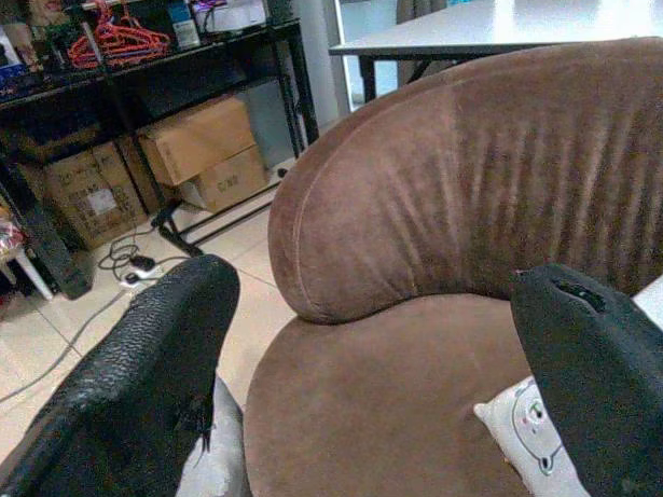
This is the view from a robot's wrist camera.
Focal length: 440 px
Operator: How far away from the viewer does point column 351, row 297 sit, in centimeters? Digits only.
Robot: 71.5
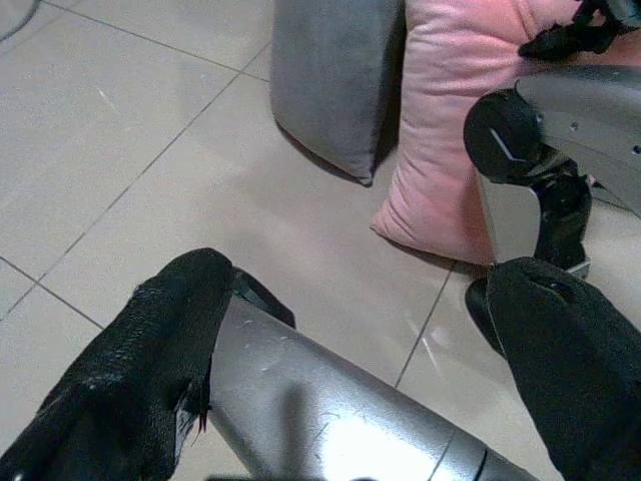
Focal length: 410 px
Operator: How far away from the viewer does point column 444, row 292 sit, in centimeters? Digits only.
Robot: 61.6
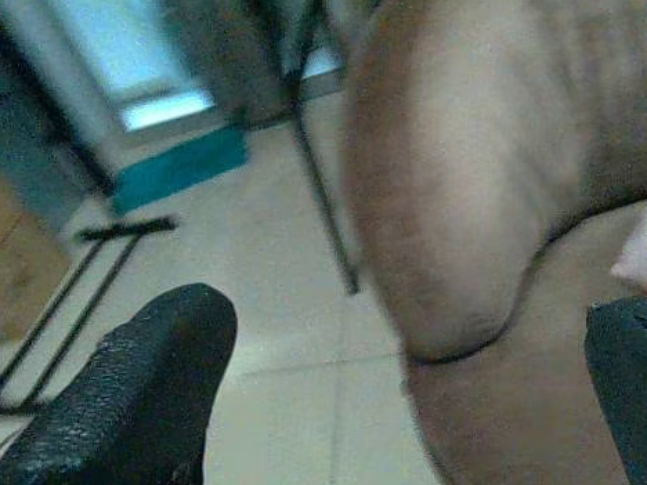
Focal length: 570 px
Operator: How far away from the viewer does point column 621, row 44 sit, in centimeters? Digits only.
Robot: 62.3
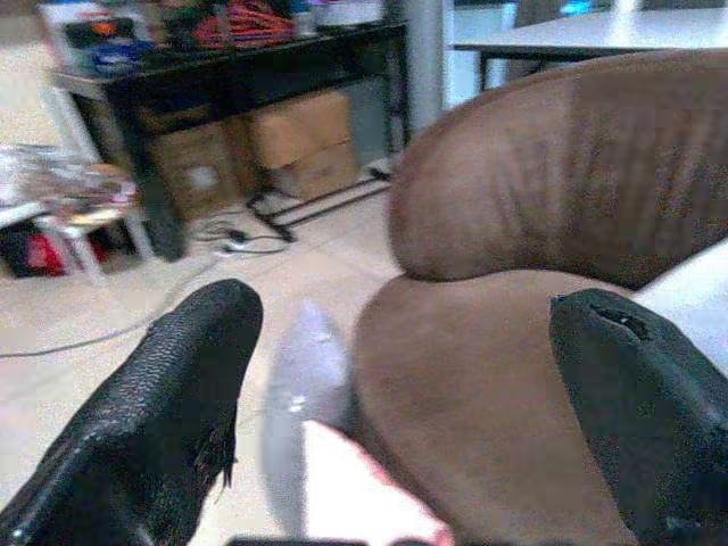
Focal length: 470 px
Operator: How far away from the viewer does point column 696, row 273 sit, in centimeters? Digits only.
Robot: 49.9
